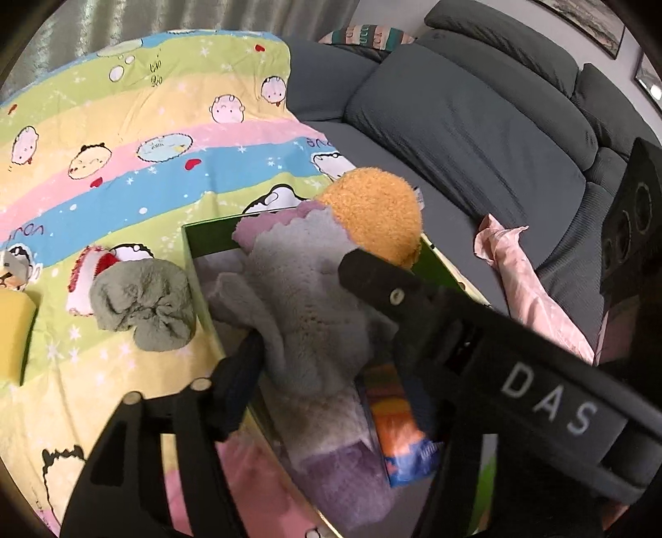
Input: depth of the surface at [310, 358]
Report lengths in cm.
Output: The depth is 11 centimetres.
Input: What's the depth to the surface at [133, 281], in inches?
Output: Its depth is about 5 inches.
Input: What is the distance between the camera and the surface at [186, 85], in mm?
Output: The surface at [186, 85] sits about 329 millimetres away.
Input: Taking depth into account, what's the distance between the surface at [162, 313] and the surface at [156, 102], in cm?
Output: ~43 centimetres
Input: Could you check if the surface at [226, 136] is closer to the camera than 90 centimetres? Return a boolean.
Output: true
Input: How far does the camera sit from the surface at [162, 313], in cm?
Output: About 16 centimetres.
